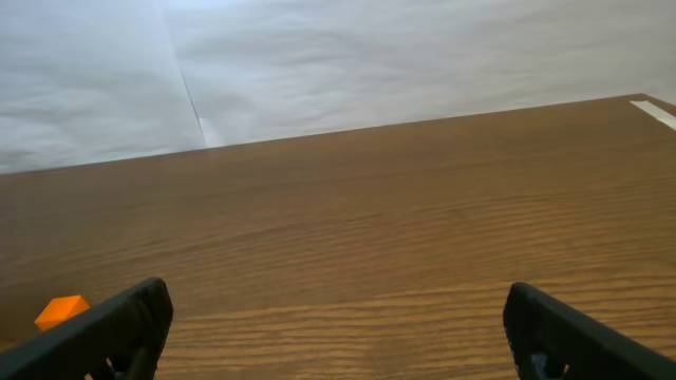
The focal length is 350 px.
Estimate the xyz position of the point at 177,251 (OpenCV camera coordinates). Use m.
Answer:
(-0.183, 0.067, 0.399)

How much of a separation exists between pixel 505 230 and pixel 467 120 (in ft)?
0.988

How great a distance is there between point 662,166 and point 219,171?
60.8cm

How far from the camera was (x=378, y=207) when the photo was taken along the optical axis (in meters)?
0.424

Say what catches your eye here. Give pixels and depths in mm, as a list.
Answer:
- orange cube (61, 310): 307 mm
- pale wall (369, 63): 570 mm

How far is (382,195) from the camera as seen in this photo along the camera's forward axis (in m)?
0.445

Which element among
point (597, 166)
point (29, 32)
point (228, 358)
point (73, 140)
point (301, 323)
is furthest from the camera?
point (73, 140)

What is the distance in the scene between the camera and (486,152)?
50.6cm

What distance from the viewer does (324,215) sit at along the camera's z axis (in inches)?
16.61

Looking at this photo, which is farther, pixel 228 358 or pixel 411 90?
pixel 411 90

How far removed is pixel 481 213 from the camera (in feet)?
1.281

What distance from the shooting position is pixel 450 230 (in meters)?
0.373

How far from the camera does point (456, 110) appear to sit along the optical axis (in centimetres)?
62.0

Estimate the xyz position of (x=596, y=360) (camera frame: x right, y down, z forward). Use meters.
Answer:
(0.049, 0.032, 0.065)

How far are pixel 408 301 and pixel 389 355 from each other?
0.178 ft

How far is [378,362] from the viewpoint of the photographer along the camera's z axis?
258 millimetres

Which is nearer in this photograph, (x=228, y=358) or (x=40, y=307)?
(x=228, y=358)

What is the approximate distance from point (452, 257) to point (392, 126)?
1.123ft
